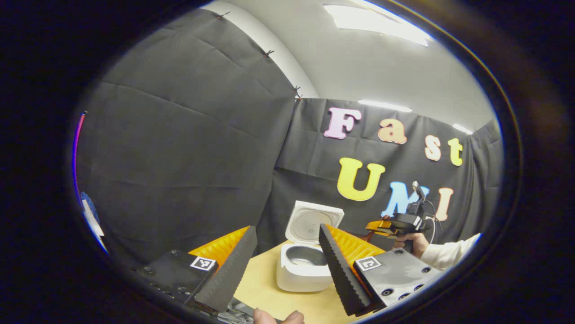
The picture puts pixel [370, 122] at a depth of 107.5 centimetres.
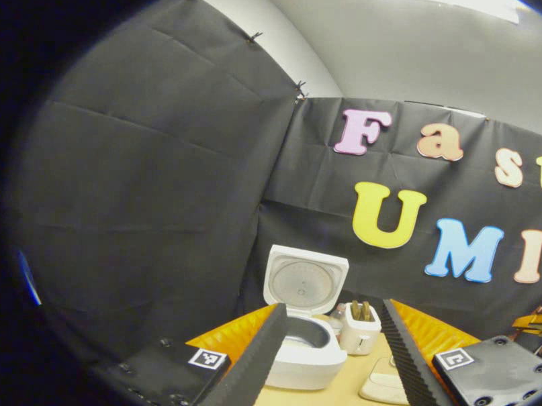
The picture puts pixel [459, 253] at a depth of 68.4 centimetres.
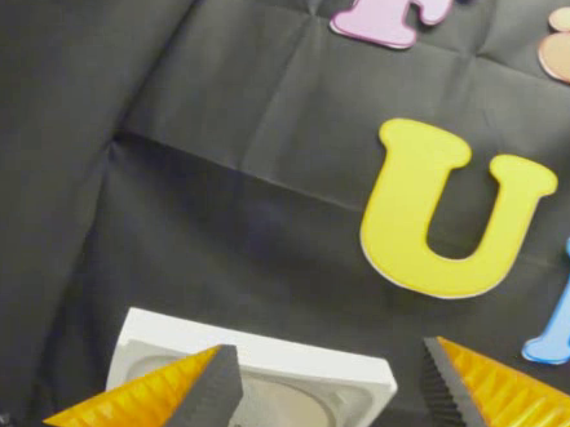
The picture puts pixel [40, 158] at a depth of 68.2 centimetres.
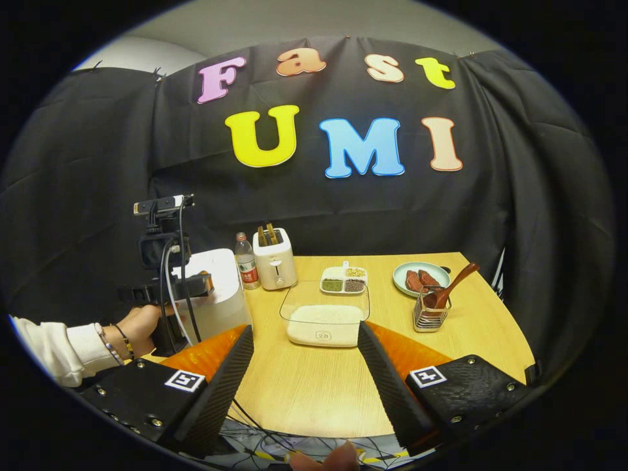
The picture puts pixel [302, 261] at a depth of 86.7 centimetres.
